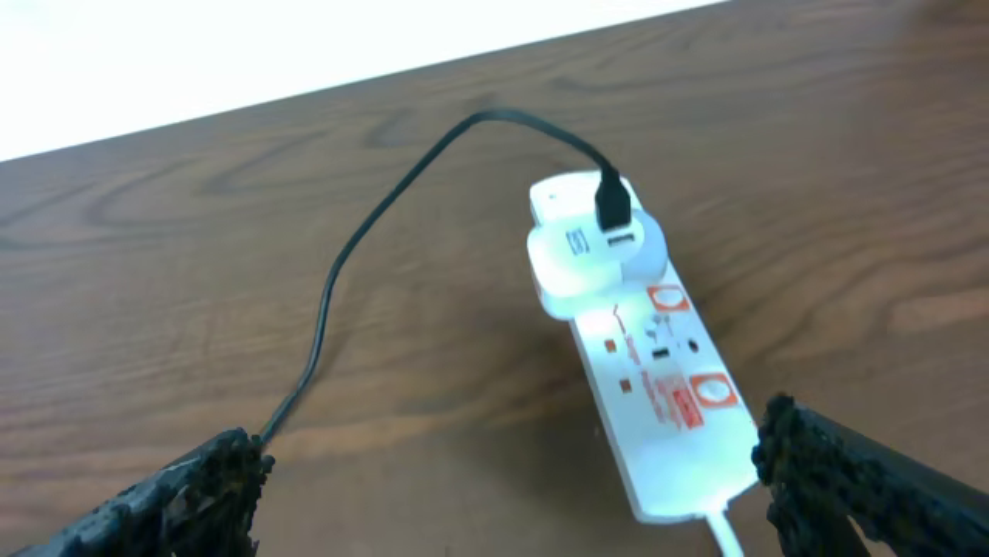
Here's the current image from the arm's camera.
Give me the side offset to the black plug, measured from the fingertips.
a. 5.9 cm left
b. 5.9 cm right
b
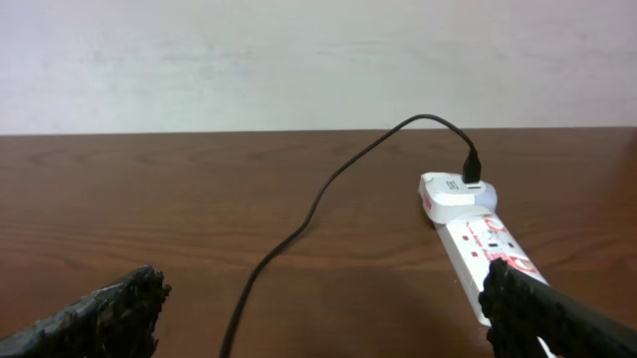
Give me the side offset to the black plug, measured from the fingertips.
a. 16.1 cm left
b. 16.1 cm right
b
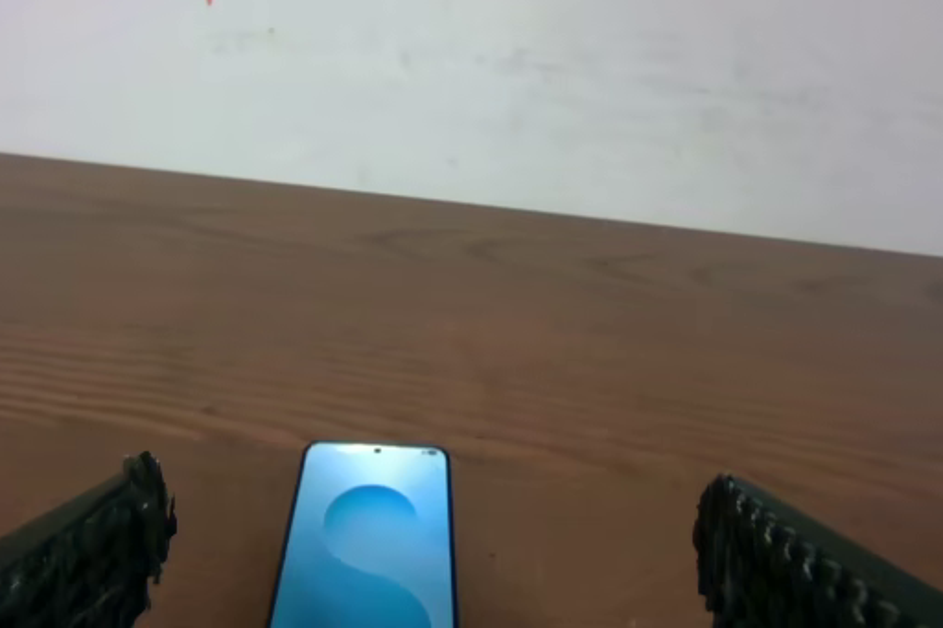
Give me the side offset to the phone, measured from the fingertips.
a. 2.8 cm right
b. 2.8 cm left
b
